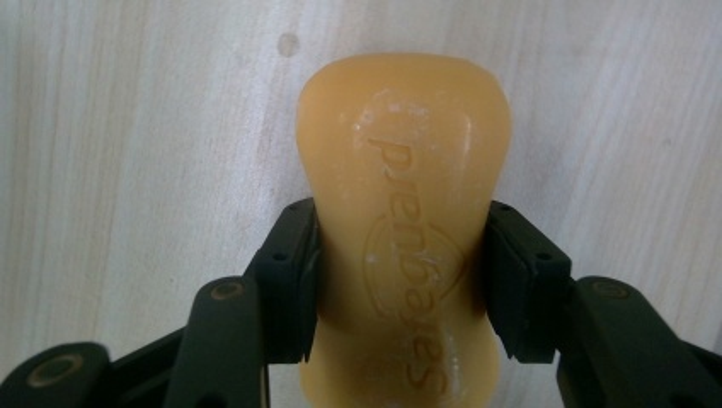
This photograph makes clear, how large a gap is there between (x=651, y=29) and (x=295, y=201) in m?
0.116

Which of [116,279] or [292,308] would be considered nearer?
[292,308]

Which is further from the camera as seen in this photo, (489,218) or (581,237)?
(581,237)

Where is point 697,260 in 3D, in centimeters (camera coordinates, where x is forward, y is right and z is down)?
(11.7, 10.8, 1.8)

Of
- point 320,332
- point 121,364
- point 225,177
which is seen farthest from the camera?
point 225,177

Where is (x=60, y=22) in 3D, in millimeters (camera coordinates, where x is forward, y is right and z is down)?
(97, -80, -48)

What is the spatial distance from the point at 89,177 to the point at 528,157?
0.126 metres

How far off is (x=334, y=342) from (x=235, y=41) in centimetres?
8.2

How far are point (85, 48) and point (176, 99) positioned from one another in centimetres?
2.7

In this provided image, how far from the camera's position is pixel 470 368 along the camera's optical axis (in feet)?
0.263

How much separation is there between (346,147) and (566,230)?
8.0 centimetres

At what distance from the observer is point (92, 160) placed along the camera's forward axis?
102 millimetres

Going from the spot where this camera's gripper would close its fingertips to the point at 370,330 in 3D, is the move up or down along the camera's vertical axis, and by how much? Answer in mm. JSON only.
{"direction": "down", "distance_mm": 20}

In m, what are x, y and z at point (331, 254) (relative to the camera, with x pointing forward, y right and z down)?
(0.079, -0.006, 0.011)

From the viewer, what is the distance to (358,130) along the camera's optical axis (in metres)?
0.070

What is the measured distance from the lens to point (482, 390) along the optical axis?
0.273ft

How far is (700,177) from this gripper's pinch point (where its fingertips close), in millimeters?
97

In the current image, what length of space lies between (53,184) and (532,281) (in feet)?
0.406

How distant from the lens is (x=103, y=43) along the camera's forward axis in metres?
0.099

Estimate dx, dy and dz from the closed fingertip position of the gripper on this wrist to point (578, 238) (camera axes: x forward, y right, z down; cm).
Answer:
(0.1, 5.7, 0.4)

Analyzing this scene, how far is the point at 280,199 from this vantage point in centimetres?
10.6

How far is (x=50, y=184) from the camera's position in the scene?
10.2cm

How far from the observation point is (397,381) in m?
0.078

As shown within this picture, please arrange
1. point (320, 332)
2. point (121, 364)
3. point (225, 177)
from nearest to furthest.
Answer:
point (121, 364), point (320, 332), point (225, 177)

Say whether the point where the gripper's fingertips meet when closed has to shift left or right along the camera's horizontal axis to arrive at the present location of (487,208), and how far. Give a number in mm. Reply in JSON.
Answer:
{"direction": "right", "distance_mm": 17}

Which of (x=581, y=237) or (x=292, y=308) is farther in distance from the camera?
(x=581, y=237)

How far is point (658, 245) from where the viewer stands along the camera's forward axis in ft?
0.378
